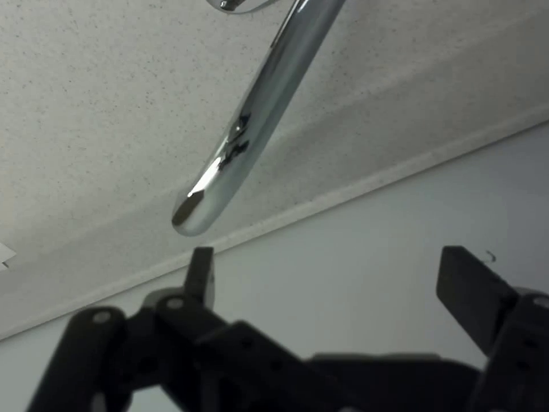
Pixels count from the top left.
[request] Measure how far the surface at (437, 395) and the spout seen at (242, 137) are from each other. (in centimetres)
[reply] approx 18.1 cm
[request] Check whether the distance from the camera to the spout seen at (242, 137) exceeds 20 cm. Write 1 for yes and 0 for no.
[reply] 1
[request] Camera-to-surface at (330, 357) range? (in centimetres)
[reply] Approximately 10.0 cm.
[request] Depth estimate for the surface at (130, 278), please. (in centimetres)
[reply] About 36.4 cm.
[request] Could you work out the distance between the surface at (390, 268) and the surface at (130, 278)? (in centimetres)
[reply] Somewhere around 22.6 cm.
[request] Report the point-to-point distance between the surface at (330, 357) and the surface at (212, 185). (in centimetres)
[reply] About 16.5 cm.
